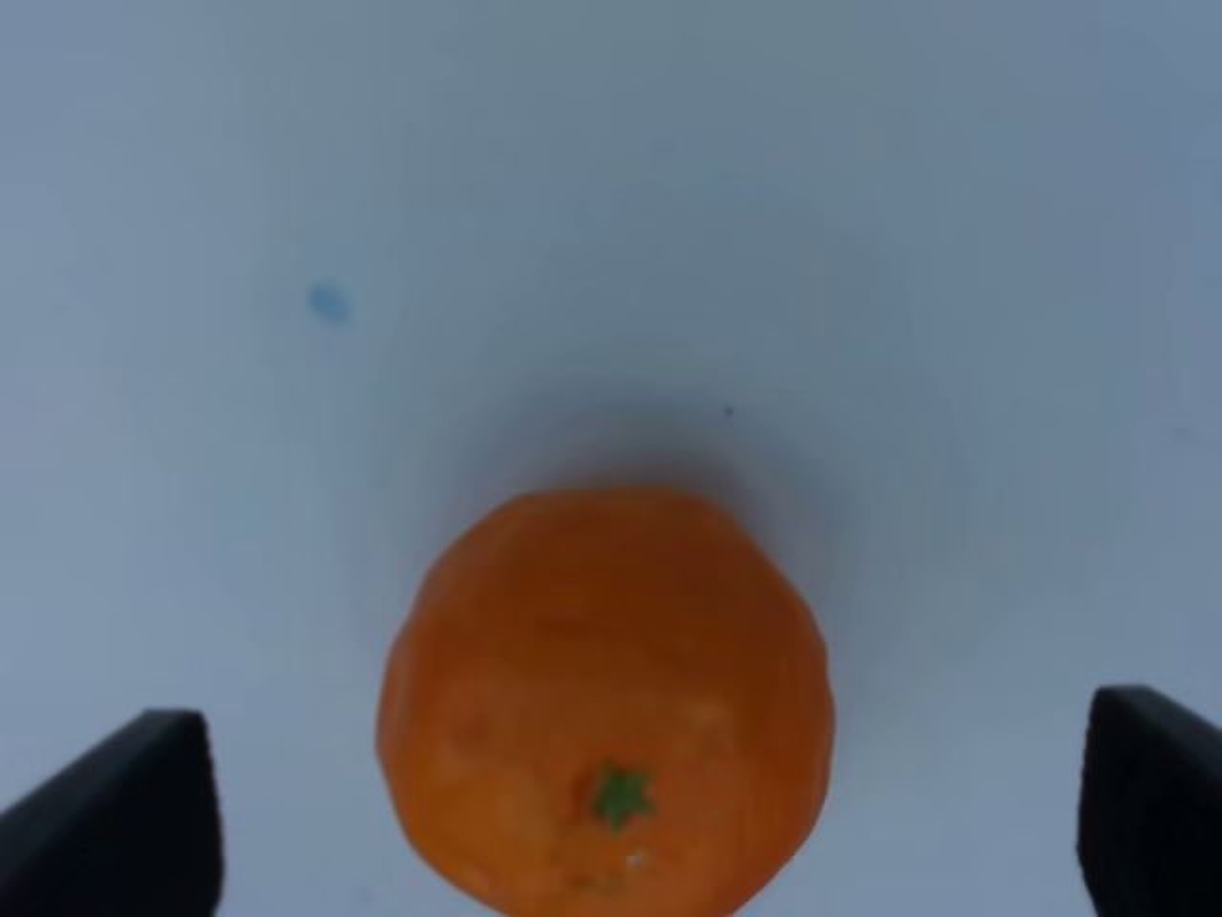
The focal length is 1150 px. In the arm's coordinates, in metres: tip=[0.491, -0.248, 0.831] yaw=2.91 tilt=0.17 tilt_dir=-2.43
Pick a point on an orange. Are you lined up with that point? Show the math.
Orange: at (604, 717)
Spot straight below the gripper: (609, 605)
Gap right in the picture ≈ -0.002 m
Gap up in the picture ≈ -0.014 m
Picture right, in the arm's axes = (cos(yaw), sin(yaw)) = (cos(2.91), sin(2.91)) = (-0.973, 0.230)
Picture up, in the arm's axes = (-sin(yaw), cos(yaw)) = (-0.230, -0.973)
Move = gap right * picture right + gap up * picture up = -0.002 * (-0.973, 0.230) + (-0.014) * (-0.230, -0.973) = (0.005, 0.013) m
Target = tip + move = (0.491, -0.248) + (0.005, 0.013) = (0.496, -0.235) m
Length of the move = sqrt(0.005^2 + 0.013^2) = 0.014 m
Lined up (within 0.02 m)? 0.014 < 0.02, so yes
